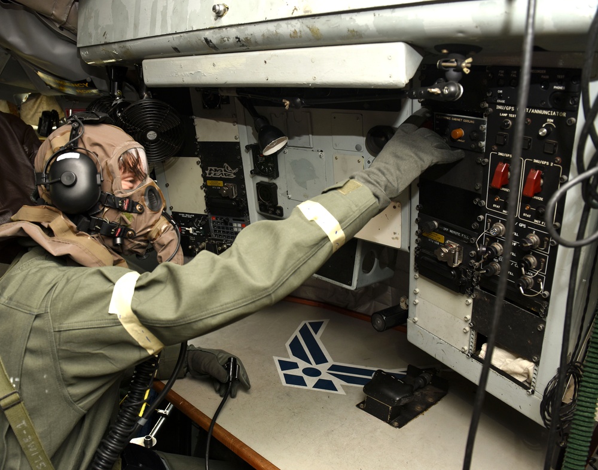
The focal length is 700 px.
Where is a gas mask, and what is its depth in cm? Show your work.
Position in the image: (107, 191)
Edge pixels: (51, 134), (181, 264)
Span in the image = sqrt((181 - 51)^2 + (264 - 134)^2) = 184 px
True span ≈ 33.8 cm
Distance = focal length * true span / span in the image = 700 * 33.8 / 184 = 128.6 cm
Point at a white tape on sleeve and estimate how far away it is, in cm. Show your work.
Position in the image: (129, 316)
Edge pixels: (117, 280), (150, 354)
Span in the image = sqrt((150 - 117)^2 + (354 - 280)^2) = 81 px
True span ≈ 11.9 cm
Distance = focal length * true span / span in the image = 700 * 11.9 / 81 = 102.8 cm
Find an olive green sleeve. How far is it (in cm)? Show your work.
Position in the image: (247, 269)
Edge pixels: (143, 323), (376, 201)
Span in the image = sqrt((376 - 143)^2 + (323 - 201)^2) = 263 px
True span ≈ 39.2 cm
Distance = focal length * true span / span in the image = 700 * 39.2 / 263 = 104.3 cm
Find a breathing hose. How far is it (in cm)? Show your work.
Position in the image: (126, 417)
Edge pixels: (100, 469), (155, 356)
Span in the image = sqrt((155 - 100)^2 + (469 - 356)^2) = 126 px
True span ≈ 22.8 cm
Distance = focal length * true span / span in the image = 700 * 22.8 / 126 = 126.7 cm
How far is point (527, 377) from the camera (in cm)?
117.3
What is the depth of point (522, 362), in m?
1.178
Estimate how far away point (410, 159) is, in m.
1.162
